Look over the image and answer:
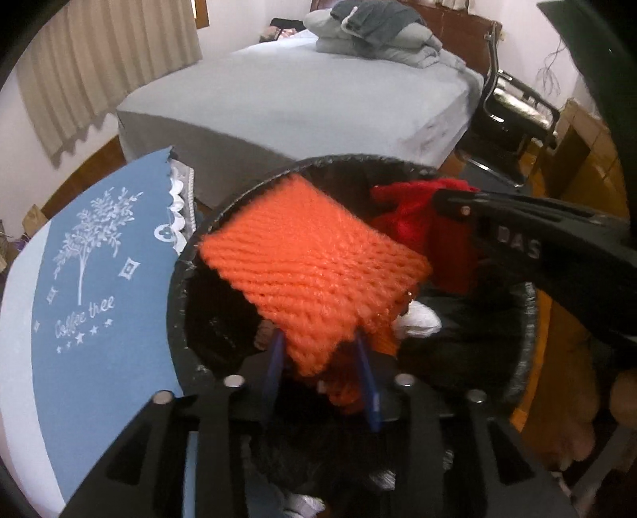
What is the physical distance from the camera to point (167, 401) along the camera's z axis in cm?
6.2

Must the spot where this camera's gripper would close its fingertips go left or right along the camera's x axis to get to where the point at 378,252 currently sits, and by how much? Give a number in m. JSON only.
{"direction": "right", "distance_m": 0.037}

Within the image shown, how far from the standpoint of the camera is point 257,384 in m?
0.078

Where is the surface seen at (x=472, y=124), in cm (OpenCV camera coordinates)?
(112.0, -106.4, 126.9)

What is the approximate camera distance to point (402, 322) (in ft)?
0.824

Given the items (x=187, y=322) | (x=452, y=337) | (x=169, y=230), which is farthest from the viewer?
(x=169, y=230)

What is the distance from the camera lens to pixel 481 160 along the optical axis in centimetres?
115.0

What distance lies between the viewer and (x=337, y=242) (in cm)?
15.1

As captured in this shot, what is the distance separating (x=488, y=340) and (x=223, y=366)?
23.6cm

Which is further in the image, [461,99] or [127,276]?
[461,99]

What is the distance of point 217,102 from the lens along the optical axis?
55.1 cm

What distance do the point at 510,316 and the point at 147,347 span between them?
0.336m

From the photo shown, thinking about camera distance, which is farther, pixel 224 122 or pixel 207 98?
pixel 207 98

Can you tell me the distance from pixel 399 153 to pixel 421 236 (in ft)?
1.252

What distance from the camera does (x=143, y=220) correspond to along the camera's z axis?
0.830ft

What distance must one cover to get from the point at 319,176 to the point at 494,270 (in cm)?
22.2

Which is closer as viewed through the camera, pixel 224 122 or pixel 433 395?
pixel 433 395

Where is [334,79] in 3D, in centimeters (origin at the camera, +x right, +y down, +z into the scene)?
(5.1, -63.4, 62.2)

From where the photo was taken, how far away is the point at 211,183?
2.377 feet

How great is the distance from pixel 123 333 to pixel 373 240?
24.6 cm

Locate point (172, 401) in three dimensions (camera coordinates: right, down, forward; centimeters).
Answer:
(-5.0, 4.4, 6.3)

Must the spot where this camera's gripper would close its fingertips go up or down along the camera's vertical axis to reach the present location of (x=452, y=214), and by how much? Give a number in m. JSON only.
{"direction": "up", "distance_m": 0.066}

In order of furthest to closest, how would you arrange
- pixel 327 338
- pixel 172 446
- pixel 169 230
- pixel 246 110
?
pixel 246 110, pixel 169 230, pixel 327 338, pixel 172 446

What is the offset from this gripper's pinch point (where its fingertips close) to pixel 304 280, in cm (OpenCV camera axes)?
(-0.8, -3.0, 0.1)

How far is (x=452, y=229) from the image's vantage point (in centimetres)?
13.3

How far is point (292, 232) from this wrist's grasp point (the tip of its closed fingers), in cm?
6.9

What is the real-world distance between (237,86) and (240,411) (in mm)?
913
